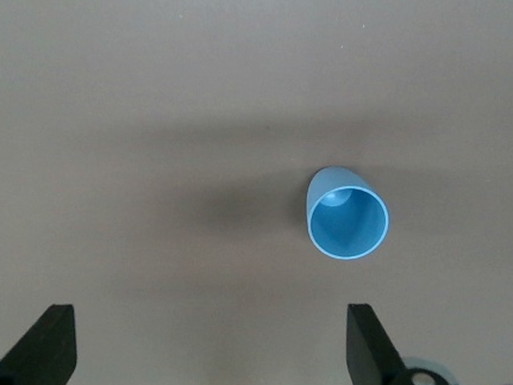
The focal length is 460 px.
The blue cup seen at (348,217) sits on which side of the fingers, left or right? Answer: right
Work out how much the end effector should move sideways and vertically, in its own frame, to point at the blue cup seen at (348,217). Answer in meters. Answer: 0.131 right / 0.058 down
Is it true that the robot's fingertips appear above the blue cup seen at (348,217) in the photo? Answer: no
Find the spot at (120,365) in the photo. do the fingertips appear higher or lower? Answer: higher
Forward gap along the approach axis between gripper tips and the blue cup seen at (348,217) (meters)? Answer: 0.358
